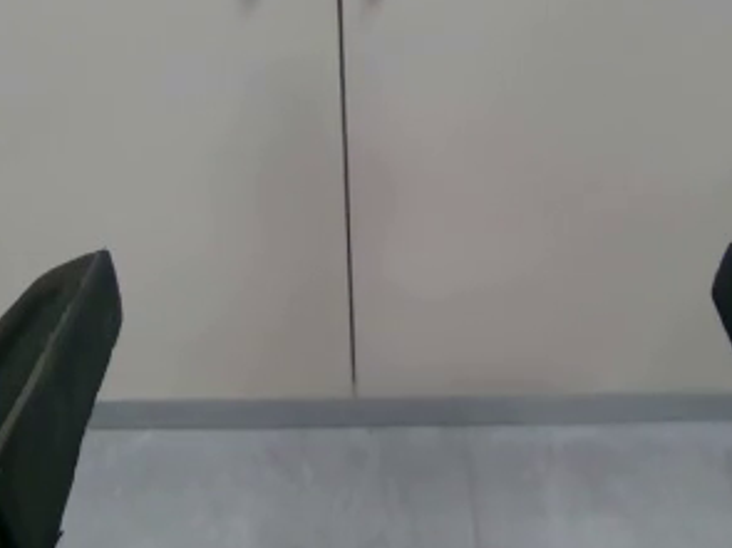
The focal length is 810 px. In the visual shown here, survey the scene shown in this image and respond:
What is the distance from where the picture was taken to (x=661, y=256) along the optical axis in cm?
73.3

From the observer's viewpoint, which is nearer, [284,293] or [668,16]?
[668,16]

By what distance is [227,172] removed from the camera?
0.66 meters

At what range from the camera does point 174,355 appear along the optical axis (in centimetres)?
80.2

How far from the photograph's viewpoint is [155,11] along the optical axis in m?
0.57

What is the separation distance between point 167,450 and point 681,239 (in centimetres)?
61.3

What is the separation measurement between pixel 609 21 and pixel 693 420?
22.28 inches

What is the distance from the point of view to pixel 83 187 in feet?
2.17

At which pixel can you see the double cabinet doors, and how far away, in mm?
[564, 107], 628 mm

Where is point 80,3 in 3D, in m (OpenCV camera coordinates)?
(-0.197, -0.186, 0.561)

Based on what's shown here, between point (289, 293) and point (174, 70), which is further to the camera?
point (289, 293)

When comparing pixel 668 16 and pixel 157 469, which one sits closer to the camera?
pixel 668 16

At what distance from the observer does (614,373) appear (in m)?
0.84

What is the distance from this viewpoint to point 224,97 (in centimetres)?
61.4

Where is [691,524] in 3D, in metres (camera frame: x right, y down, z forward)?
(0.357, 0.275, 0.866)

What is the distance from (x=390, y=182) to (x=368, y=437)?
39.1 cm

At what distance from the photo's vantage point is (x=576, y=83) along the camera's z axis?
0.61 metres

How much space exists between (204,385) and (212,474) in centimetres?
14.8
